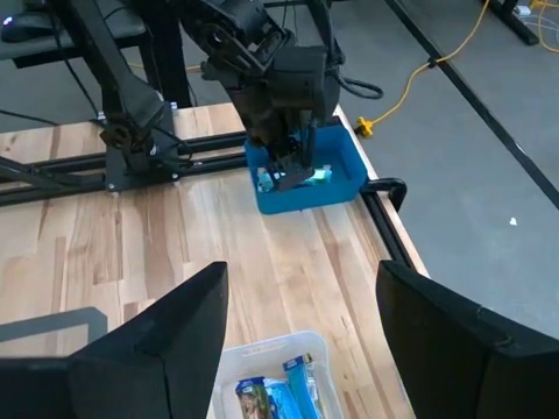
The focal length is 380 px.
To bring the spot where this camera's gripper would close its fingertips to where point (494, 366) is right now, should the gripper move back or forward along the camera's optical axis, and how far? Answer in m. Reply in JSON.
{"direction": "back", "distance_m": 0.050}

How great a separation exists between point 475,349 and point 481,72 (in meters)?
2.87

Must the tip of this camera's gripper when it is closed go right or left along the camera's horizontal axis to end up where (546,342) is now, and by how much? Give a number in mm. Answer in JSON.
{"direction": "right", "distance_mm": 36}

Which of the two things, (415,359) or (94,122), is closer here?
(415,359)

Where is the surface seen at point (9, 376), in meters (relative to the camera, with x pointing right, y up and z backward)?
(-0.025, -0.016, -0.034)

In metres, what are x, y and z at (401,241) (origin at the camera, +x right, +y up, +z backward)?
(0.192, -0.051, -0.603)

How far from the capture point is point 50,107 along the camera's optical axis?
207.0cm

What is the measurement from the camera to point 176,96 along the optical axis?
0.92m

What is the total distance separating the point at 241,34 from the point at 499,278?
1566 mm

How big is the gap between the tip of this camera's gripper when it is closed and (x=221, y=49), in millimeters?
336

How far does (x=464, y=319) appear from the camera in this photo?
0.07 m

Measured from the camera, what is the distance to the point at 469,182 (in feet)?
6.14

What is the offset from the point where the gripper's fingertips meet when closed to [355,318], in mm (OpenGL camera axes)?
(101, -136, -430)

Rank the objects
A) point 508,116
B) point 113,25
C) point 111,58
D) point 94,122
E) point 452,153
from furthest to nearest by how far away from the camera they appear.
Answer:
point 508,116 → point 452,153 → point 113,25 → point 94,122 → point 111,58

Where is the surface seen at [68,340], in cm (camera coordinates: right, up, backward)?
(-28.7, -17.8, -49.8)

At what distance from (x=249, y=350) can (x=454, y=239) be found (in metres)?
1.41

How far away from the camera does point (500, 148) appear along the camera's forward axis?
202.8 cm

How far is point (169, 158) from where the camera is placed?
25.91 inches

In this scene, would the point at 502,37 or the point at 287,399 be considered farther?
the point at 502,37

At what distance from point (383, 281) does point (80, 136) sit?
773mm

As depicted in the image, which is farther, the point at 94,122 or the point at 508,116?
the point at 508,116

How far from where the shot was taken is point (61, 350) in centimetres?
49.0

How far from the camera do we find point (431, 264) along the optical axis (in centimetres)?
157.7

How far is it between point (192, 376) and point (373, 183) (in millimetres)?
611

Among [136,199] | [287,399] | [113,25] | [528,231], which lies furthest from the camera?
[528,231]

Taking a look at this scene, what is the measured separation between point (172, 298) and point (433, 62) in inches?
111.69

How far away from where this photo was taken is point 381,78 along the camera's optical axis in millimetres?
2395
